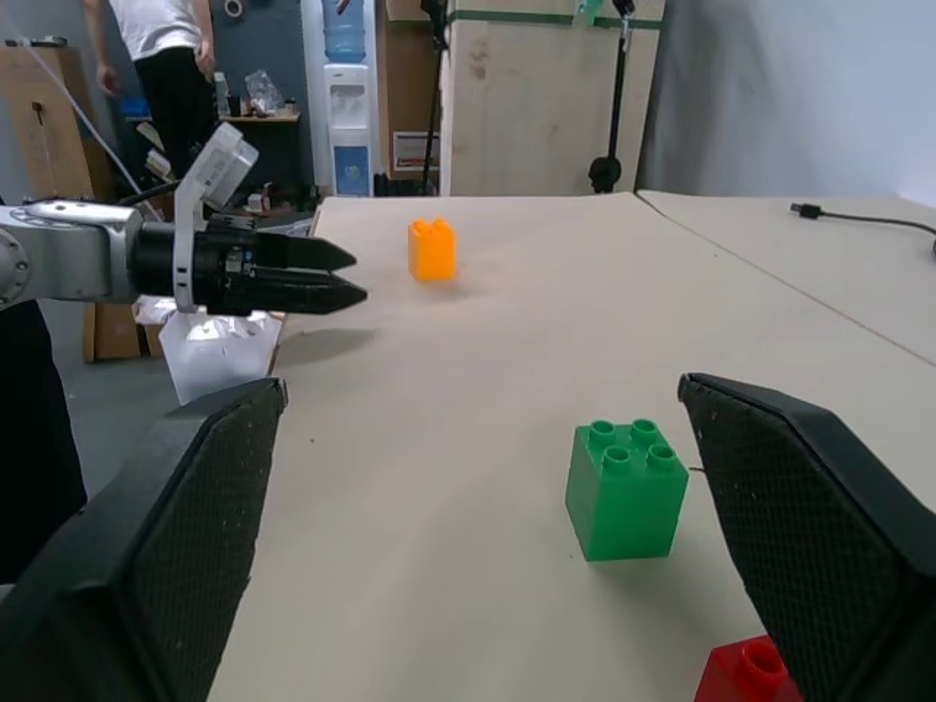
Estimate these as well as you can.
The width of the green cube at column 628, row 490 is 0.05 m.
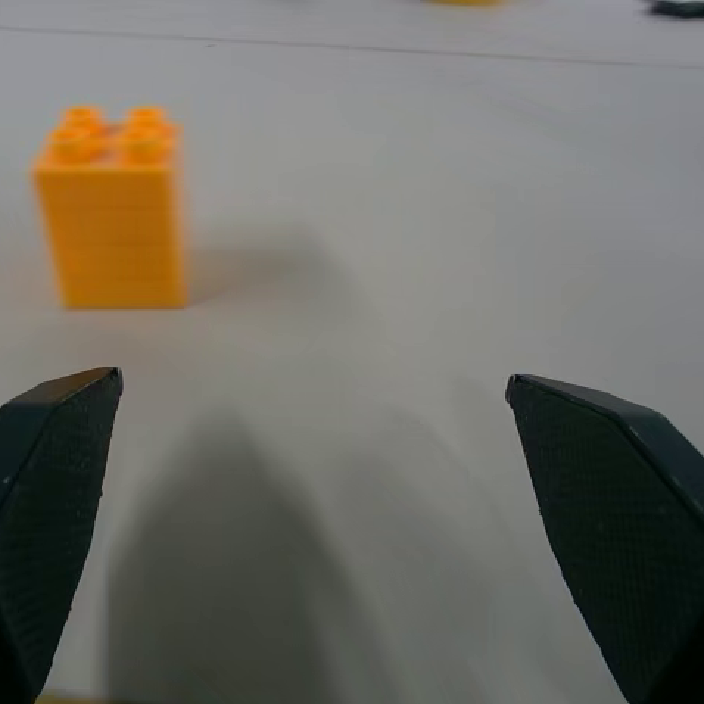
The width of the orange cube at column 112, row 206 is 0.03 m.
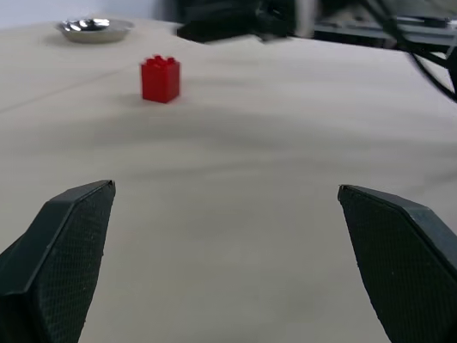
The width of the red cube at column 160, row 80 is 0.04 m.
